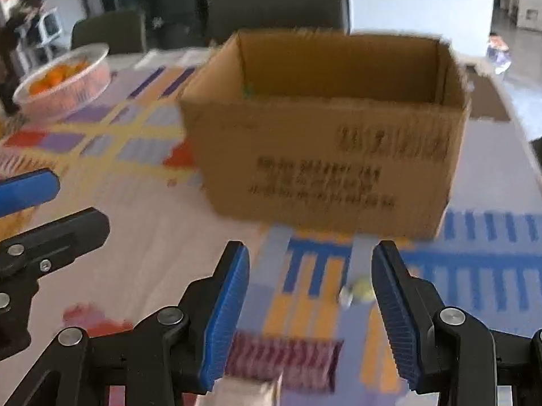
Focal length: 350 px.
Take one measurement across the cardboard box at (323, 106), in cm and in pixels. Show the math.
Real size ≈ 20.2 cm
Edge pixels: (315, 228), (329, 32)
Size in the image = √((329 - 315)² + (228 - 32)²) = 196 px
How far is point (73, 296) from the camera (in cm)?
28.6
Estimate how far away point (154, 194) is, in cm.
40.0
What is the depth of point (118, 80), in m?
0.701
